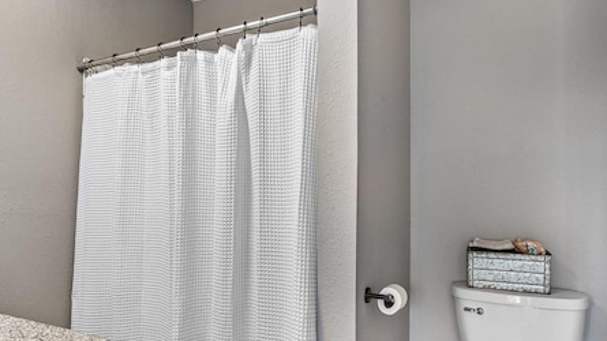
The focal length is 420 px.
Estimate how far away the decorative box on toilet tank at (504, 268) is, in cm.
171.4
